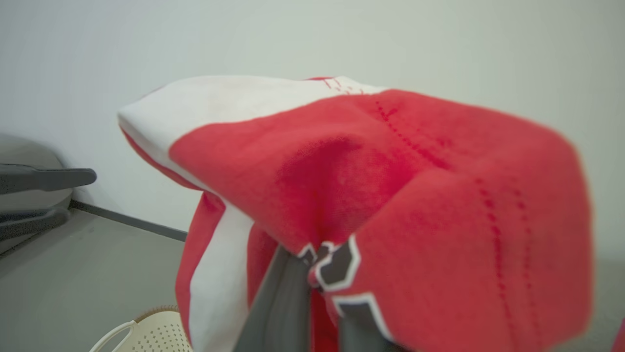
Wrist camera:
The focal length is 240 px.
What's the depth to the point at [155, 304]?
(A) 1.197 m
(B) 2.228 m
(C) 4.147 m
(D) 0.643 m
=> (D)
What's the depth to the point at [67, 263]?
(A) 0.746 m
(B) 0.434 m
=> (A)
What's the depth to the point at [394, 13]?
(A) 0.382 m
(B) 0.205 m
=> (A)
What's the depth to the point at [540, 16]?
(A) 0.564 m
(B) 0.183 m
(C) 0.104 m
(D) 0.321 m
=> (D)
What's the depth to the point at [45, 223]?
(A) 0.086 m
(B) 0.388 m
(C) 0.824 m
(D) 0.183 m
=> (C)
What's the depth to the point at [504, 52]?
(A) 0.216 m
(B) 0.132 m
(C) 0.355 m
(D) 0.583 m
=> (C)
